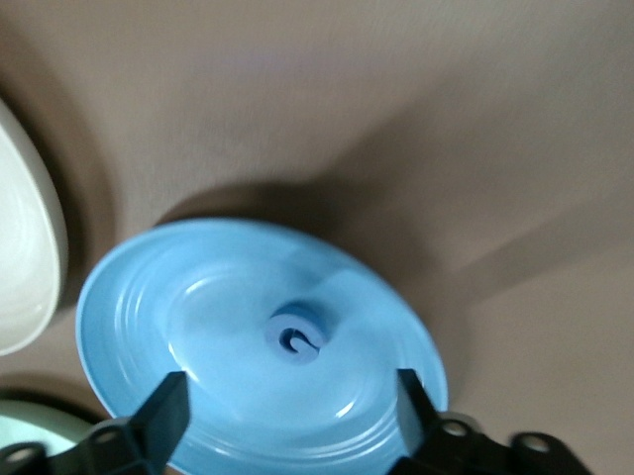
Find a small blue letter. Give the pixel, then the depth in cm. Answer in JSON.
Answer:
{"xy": [295, 334], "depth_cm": 19.3}

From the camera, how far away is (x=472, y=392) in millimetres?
209

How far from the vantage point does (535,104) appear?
5.54 inches

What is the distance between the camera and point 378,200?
168 mm

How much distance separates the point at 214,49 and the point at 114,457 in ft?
0.469

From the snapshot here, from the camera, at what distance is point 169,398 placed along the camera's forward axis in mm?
128

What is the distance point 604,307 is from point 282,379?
16.3 centimetres

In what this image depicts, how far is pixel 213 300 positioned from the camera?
20.0cm

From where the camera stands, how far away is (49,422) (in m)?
0.253

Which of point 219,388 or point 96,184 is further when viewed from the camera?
point 219,388

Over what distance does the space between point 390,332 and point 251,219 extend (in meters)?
0.086

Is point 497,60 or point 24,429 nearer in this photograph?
point 497,60

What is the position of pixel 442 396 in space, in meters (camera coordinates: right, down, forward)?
(0.056, 0.072, 0.175)

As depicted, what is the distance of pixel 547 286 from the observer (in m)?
0.173

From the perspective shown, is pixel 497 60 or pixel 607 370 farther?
pixel 607 370

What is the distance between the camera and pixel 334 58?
0.146 meters

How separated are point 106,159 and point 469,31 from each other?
0.166m

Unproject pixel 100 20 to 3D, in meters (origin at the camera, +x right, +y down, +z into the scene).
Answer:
(-0.089, -0.089, 0.154)
